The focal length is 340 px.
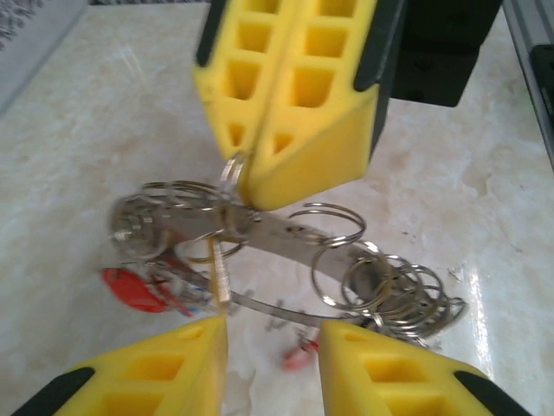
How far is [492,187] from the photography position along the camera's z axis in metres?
0.34

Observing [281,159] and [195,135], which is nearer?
[281,159]

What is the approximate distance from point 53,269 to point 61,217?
64 millimetres

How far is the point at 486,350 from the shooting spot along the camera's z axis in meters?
0.27

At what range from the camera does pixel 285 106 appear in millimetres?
83

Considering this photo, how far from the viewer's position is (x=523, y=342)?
26.5 cm

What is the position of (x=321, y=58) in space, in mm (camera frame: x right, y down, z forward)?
(12, -37, 83)

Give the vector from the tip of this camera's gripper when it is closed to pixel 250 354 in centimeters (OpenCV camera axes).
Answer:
(-1.8, 8.6, 19.1)

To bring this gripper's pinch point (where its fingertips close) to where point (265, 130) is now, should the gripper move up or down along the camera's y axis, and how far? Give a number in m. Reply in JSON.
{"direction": "up", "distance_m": 0.054}

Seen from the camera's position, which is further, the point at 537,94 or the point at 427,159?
the point at 537,94

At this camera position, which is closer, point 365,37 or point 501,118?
point 365,37

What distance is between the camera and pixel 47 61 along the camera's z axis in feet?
1.83

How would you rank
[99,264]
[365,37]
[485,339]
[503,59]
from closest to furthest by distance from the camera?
[365,37]
[485,339]
[99,264]
[503,59]

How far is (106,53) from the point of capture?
0.55 meters

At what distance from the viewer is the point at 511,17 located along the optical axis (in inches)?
18.68

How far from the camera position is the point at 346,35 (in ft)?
0.27

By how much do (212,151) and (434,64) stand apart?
0.32 metres

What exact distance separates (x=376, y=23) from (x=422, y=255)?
27.2 centimetres

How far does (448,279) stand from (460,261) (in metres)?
0.02

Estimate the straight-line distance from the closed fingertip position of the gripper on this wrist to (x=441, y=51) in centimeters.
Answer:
11.0

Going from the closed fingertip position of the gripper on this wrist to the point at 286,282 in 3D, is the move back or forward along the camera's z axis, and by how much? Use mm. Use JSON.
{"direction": "forward", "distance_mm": 220}

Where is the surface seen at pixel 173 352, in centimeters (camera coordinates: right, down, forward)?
(-2.1, 3.0, 7.1)

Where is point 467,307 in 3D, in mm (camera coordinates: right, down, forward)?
(161, 79, 278)

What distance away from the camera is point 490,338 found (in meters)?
0.27

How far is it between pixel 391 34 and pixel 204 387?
8.8cm

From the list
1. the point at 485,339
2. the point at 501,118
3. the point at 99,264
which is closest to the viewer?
the point at 485,339
